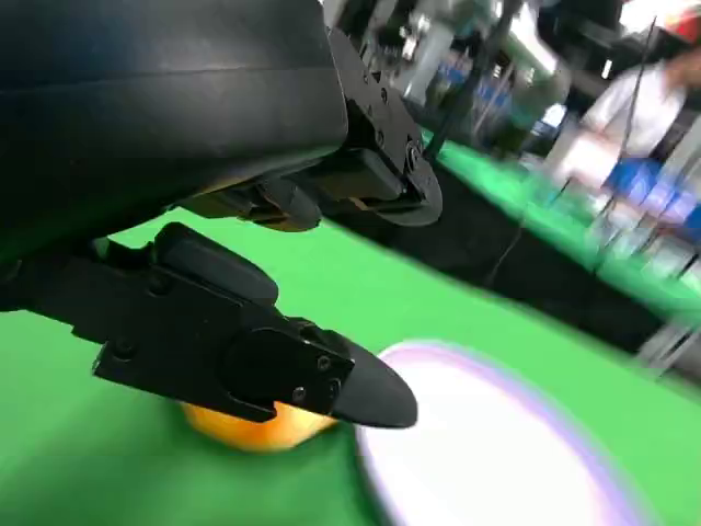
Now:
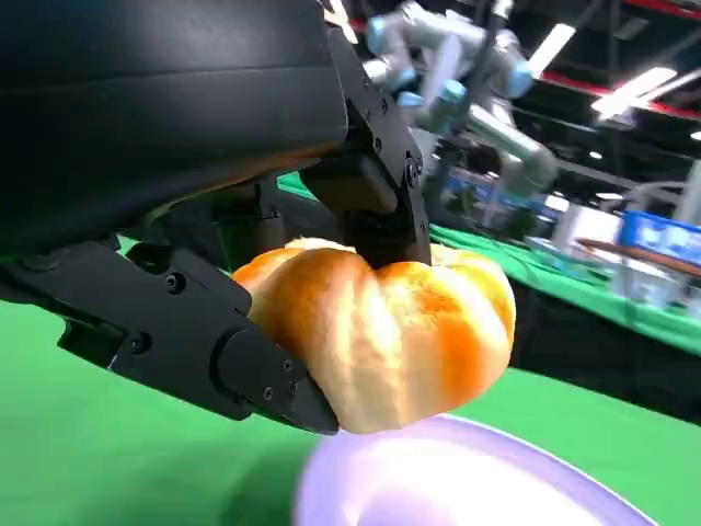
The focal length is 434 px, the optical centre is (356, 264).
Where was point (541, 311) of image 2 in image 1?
[523, 244]
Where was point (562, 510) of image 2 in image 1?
[525, 429]
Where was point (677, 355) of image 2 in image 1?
[628, 299]
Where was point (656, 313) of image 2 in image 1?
[622, 261]
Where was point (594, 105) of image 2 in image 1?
[621, 15]
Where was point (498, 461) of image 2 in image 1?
[485, 389]
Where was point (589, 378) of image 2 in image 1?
[549, 307]
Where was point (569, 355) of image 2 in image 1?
[537, 286]
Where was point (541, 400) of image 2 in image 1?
[516, 335]
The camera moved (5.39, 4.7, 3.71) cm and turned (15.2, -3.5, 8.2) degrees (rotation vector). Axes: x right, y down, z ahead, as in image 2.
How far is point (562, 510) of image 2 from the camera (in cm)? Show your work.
In image 1: (525, 429)
Lens distortion: small
Without the rotation = (525, 429) rotated by (-15.2, 3.5, -8.2) degrees = (620, 552)
Shift in x = 620 − 562 = 58 px
Pixels from centre = 620 − 356 = 264 px
Depth = (focal length × move right − pixels from centre × move ahead) / shift = (434 × 5.39 − 264 × 3.71) / 58 = (2339.26 − 979.44) / 58 = 1359.82 / 58 = 23.4 cm
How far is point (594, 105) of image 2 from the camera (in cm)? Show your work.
In image 1: (621, 15)
Lens distortion: small
Without the rotation = (621, 15) rotated by (-15.2, 3.5, -8.2) degrees = (597, 112)
Shift in y = 112 − 105 = 7 px, too small to triangulate
Depth ≈ 530.6 cm
